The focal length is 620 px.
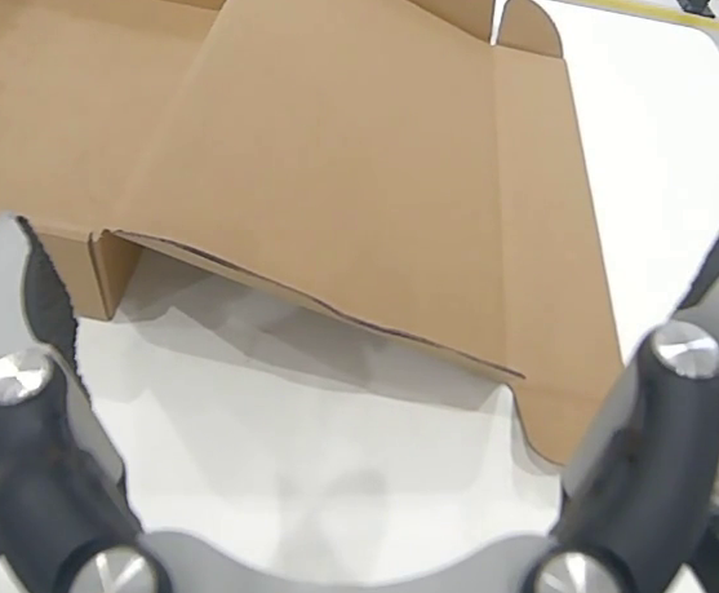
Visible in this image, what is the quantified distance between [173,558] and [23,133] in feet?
1.216

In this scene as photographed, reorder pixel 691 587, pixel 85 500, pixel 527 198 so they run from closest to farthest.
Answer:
1. pixel 85 500
2. pixel 691 587
3. pixel 527 198

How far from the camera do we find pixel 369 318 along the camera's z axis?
11.55 inches

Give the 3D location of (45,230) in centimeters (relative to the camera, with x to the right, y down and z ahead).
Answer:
(-13.0, -2.7, 25.3)

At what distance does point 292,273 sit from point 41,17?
31.0cm

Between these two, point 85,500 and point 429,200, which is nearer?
point 85,500

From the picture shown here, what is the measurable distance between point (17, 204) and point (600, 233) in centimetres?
35.1

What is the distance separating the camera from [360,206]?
12.96 inches

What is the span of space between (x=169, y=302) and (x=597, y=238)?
10.19 inches

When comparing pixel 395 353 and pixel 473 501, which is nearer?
pixel 473 501

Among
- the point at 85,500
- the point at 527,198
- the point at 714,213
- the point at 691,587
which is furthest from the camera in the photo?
the point at 714,213

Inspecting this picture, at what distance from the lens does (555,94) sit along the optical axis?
465 mm

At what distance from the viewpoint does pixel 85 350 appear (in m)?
0.297

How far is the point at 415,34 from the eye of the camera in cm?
44.0

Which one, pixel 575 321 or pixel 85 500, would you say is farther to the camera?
pixel 575 321

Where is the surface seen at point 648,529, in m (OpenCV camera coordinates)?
(0.031, 0.025, 0.071)

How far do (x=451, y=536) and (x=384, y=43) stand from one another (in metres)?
0.309

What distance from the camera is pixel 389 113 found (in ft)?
1.243

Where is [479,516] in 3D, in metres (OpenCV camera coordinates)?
(0.053, 0.095, 0.289)

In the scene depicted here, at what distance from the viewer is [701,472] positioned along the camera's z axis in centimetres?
7.4

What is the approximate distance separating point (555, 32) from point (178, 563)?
52.3 cm

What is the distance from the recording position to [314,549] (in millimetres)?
271

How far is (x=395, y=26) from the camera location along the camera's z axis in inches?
17.08
